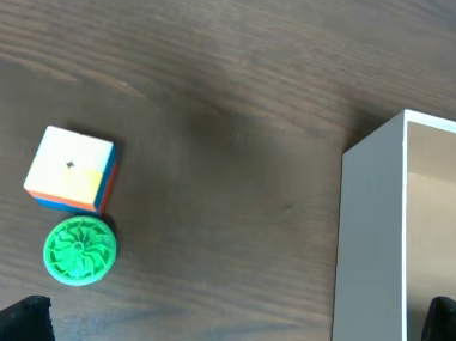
depth from camera for the green disc at 79,245
Answer in a sentence.
From where the picture was taken, the green disc at 79,245 is about 287 mm away.
Relative to my fingertips, how far to the side is the small colour cube at 68,180? Answer in a sentence.
For the fingers to line up with the small colour cube at 68,180, the hand should shift 117 mm left.
Operator question: is the green disc at 79,245 to the gripper's left in this view?
Yes.
If the hand keeps moving straight where it points, how far until the fingertips are level with the small colour cube at 68,180? Answer in a sentence.
The along-axis distance from the fingertips to the small colour cube at 68,180 works out to 177 mm.
